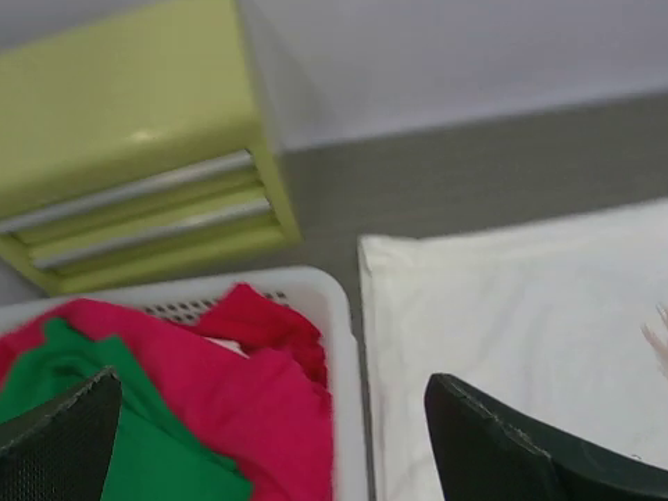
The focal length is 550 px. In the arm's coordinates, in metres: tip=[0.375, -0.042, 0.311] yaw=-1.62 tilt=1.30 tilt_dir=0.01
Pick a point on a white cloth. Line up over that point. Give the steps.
White cloth: pixel (533, 311)
Where the gripper would land: (358, 483)
Error right in the image ≈ 0.150 m
Error up in the image ≈ 0.153 m
Image right, in the arm's axes = (cos(yaw), sin(yaw)) = (cos(-1.62), sin(-1.62)) = (-0.049, -0.999)
Image up, in the arm's axes = (-sin(yaw), cos(yaw)) = (0.999, -0.049)
Move = error right × image right + error up × image up = 0.150 × (-0.049, -0.999) + 0.153 × (0.999, -0.049) = (0.145, -0.157) m
Goal = tip + move = (0.375, -0.042) + (0.145, -0.157) = (0.520, -0.199) m
Distance to move = √(0.145² + (-0.157)²) = 0.214 m
Lined up before moving (within 0.02 m)? 0.214 ≥ 0.02, so no
